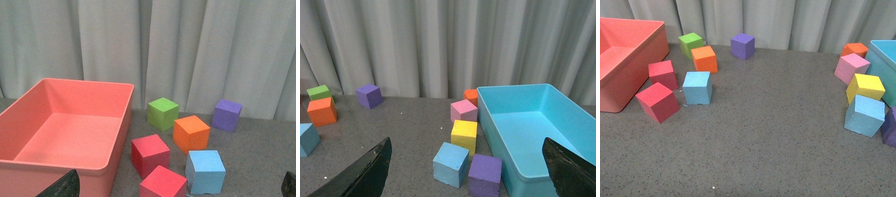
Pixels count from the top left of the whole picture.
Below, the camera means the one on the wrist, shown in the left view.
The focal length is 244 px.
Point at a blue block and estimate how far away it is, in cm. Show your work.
Location: (205, 171)
Opposite edges: (204, 150), (206, 194)
Apparent size = √((206 - 204)² + (194 - 150)²) = 44 px
Physical size ≈ 8.4 cm
Depth = focal length × physical size / apparent size = 244 × 8.4 / 44 = 46.6 cm
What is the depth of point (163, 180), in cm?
40.8
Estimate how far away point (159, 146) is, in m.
0.48
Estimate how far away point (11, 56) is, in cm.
70.0
